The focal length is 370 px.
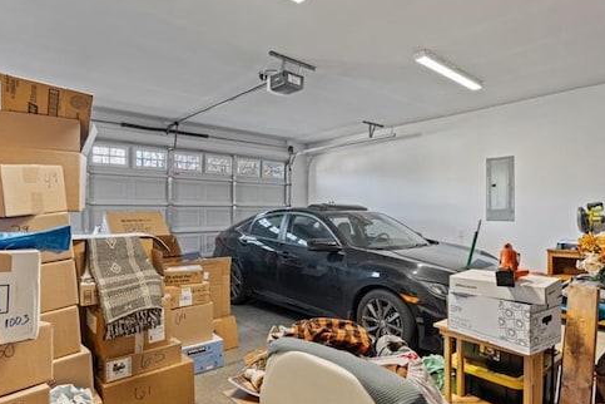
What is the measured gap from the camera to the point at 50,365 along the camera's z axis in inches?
54.8

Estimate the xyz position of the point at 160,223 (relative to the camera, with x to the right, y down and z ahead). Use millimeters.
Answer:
(-1231, 199, 3363)

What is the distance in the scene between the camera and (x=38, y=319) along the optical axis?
1193mm

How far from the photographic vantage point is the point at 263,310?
4.39 m

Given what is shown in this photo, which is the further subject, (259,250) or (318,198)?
(318,198)

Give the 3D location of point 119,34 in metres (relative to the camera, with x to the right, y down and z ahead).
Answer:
(-1.58, -1.46, 3.42)

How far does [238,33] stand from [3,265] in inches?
109

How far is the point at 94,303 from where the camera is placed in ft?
6.97

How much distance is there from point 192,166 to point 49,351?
5900mm

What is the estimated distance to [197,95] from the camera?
17.4 feet

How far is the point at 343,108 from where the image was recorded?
18.7 feet

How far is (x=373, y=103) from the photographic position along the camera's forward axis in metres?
5.37

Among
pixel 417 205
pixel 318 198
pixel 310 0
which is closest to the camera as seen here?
pixel 310 0

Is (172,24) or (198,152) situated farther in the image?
(198,152)

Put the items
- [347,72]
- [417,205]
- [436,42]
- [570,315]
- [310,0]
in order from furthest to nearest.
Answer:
1. [417,205]
2. [347,72]
3. [436,42]
4. [310,0]
5. [570,315]

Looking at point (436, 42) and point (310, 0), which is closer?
point (310, 0)

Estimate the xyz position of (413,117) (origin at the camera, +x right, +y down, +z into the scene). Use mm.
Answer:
(1913, -1432, 6104)

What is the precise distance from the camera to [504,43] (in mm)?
3234

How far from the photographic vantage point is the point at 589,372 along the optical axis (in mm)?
1417

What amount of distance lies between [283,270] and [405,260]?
141cm

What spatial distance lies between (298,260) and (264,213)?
0.96 metres

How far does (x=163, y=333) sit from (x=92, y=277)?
51cm

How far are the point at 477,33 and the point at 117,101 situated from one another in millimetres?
4935
